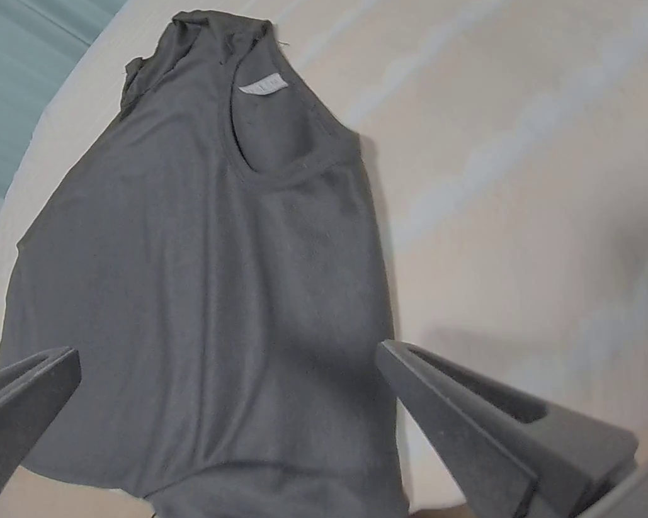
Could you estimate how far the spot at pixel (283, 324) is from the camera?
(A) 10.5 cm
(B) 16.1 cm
(B)
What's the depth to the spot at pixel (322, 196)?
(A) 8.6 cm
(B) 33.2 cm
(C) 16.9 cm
(C)
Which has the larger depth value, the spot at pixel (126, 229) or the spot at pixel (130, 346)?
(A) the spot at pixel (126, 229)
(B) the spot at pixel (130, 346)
(A)
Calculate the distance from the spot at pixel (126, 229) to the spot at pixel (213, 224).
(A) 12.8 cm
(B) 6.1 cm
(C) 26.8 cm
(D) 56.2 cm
(A)
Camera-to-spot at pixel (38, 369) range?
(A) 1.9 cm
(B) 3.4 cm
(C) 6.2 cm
(C)
